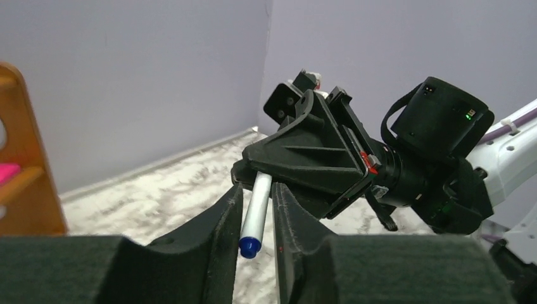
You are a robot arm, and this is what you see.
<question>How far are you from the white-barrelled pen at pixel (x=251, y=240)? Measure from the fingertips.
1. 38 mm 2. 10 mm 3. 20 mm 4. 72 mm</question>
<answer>1</answer>
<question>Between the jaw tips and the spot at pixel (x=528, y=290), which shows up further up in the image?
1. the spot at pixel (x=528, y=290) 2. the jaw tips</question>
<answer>2</answer>
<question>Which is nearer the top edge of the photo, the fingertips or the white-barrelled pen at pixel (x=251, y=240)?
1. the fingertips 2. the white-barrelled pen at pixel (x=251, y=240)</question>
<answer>1</answer>
